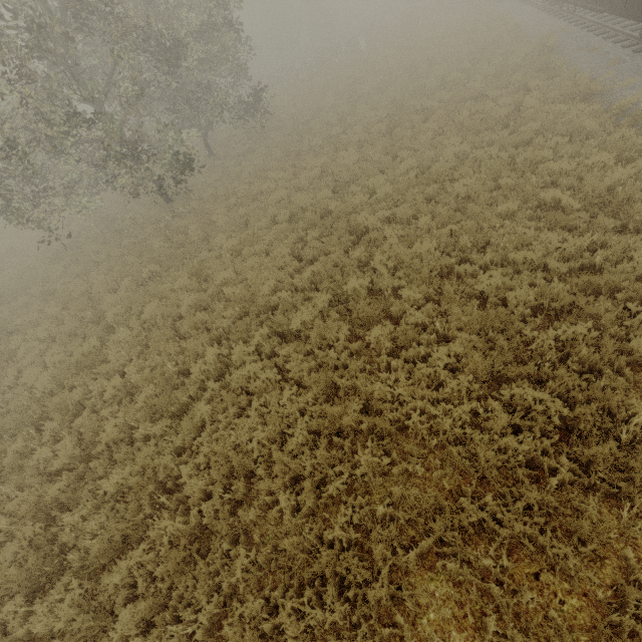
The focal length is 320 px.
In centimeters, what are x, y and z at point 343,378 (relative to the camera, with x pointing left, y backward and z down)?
(-44, -630, 113)

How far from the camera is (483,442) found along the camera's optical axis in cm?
480

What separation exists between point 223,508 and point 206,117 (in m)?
19.2

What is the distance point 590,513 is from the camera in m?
4.00

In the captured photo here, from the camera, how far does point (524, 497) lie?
4.13 m

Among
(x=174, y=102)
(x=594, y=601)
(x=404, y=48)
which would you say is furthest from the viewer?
(x=404, y=48)

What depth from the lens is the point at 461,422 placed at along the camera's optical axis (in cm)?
516

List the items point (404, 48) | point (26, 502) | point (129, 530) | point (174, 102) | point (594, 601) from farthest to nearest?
1. point (404, 48)
2. point (174, 102)
3. point (26, 502)
4. point (129, 530)
5. point (594, 601)

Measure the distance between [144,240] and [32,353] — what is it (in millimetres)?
6736

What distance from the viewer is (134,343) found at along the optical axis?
29.9 feet

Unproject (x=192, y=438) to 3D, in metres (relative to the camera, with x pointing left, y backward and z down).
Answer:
(2.61, -6.50, 2.39)

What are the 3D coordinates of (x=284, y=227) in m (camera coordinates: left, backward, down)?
(1.32, -11.54, -3.37)

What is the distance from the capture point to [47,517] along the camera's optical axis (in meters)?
6.14

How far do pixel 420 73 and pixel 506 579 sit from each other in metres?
25.7

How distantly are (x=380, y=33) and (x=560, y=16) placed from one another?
22519 mm

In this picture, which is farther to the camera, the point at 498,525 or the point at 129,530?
the point at 129,530

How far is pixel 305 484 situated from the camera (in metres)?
4.94

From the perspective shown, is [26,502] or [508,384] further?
[26,502]

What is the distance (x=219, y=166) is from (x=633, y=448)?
22.3 metres

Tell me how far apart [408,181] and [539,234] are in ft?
16.6

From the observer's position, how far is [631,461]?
12.7 feet

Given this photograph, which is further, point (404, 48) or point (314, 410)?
point (404, 48)

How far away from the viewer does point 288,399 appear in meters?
6.27
